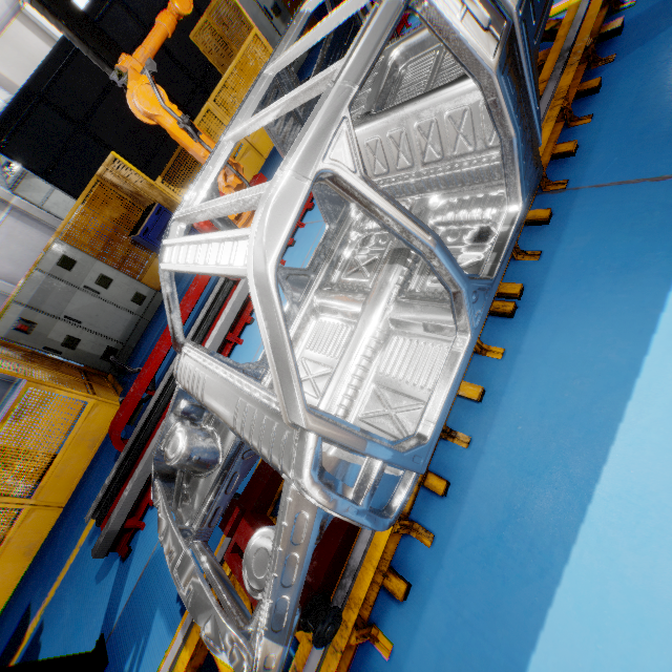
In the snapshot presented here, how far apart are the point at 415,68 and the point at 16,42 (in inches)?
912

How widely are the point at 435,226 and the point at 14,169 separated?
1684cm

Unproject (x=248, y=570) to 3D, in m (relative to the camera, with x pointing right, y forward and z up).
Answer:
(-0.40, 1.54, -1.08)

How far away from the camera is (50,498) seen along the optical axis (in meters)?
6.04

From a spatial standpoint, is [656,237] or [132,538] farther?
[132,538]

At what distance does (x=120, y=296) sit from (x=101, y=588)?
536 centimetres

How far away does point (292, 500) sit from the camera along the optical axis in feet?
4.60

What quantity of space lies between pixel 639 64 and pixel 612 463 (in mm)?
3075

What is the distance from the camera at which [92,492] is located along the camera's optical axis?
18.5 feet

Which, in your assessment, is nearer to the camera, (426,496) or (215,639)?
(215,639)

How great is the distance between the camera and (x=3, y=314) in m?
6.34

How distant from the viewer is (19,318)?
6.30 meters

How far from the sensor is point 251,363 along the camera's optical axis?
3006mm

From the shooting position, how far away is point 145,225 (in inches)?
268

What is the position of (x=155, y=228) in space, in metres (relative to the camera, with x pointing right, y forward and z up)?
(-3.72, 6.94, 2.22)

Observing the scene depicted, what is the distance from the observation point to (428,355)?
230cm

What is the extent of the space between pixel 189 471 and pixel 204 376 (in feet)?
3.32

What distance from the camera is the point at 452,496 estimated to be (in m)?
2.14

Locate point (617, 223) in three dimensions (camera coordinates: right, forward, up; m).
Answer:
(1.86, 2.22, 0.75)

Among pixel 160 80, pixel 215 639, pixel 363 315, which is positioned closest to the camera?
pixel 215 639

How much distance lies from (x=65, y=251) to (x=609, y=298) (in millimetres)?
8428

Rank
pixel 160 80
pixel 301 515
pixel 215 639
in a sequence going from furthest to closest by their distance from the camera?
pixel 160 80, pixel 215 639, pixel 301 515

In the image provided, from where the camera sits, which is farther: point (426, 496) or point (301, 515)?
point (426, 496)
